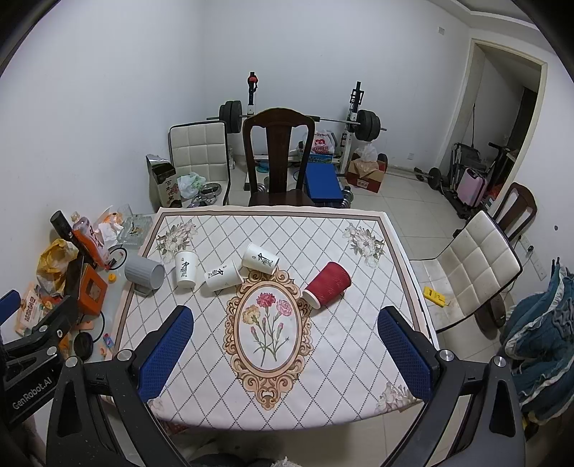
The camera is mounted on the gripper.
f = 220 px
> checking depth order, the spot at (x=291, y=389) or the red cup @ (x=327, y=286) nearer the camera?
the spot at (x=291, y=389)
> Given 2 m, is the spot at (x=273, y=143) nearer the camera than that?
yes
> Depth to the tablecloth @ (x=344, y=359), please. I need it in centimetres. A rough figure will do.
47 cm
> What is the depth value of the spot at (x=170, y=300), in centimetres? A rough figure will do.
54 cm
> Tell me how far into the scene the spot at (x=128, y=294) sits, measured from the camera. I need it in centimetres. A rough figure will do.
53 cm
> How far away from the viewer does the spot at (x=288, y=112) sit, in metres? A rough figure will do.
1.11 m
